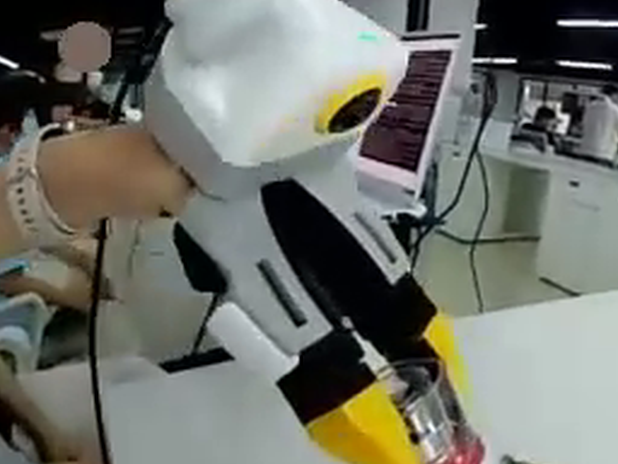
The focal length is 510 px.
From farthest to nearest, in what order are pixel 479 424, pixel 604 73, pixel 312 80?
pixel 604 73
pixel 479 424
pixel 312 80

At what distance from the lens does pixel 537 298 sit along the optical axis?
2649mm

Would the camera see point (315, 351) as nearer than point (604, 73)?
Yes

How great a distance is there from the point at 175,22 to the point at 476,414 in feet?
1.334

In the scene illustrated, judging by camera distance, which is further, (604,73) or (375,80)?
(604,73)

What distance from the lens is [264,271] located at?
0.575ft

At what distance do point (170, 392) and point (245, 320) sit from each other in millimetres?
349

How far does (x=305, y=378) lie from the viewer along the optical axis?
165 millimetres

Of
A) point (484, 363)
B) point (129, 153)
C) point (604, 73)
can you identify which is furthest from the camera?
point (604, 73)

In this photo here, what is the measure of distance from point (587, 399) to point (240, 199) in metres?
0.434

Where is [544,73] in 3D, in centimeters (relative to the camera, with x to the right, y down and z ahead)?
(246.9, -188.7, 508.5)

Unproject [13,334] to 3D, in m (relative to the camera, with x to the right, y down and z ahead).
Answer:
(-0.610, 0.165, 0.904)

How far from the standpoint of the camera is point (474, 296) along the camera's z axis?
8.679 ft

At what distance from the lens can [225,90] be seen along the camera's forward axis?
0.153 m

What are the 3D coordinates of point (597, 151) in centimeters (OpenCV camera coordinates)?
(260.3, -88.4, 420.1)

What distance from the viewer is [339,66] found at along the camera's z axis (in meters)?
0.152

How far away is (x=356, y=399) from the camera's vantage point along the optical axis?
0.162 m

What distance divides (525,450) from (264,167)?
33.9 cm

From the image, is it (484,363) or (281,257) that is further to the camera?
(484,363)

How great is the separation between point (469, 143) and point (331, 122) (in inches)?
144.88

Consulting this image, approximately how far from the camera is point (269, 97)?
5.96 inches

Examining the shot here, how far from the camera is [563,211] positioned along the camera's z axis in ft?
8.940

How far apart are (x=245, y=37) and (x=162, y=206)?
0.246ft
